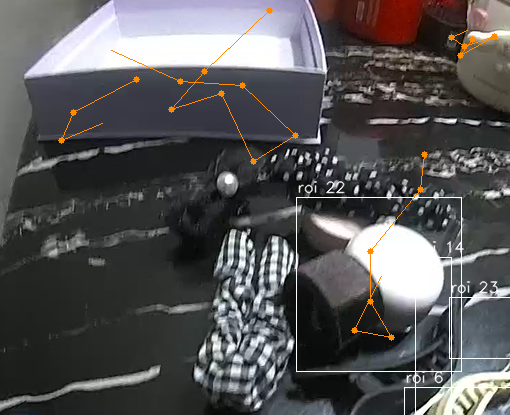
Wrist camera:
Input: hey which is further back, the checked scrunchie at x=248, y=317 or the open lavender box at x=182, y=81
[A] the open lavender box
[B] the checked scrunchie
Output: [A] the open lavender box
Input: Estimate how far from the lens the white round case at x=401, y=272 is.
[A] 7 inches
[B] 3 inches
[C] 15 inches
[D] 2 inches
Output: [A] 7 inches
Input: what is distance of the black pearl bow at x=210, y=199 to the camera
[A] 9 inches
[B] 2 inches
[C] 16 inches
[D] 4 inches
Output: [A] 9 inches
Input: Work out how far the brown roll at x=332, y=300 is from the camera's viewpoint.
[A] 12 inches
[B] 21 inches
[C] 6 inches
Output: [C] 6 inches
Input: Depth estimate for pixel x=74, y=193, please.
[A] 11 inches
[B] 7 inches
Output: [A] 11 inches
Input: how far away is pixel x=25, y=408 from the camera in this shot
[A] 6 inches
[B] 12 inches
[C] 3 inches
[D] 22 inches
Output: [A] 6 inches
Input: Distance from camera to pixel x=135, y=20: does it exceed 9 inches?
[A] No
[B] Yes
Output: [B] Yes
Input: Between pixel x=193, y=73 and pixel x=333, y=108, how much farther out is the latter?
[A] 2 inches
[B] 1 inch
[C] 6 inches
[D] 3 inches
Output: [D] 3 inches
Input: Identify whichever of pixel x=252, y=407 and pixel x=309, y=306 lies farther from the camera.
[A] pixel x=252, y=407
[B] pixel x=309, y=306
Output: [B] pixel x=309, y=306
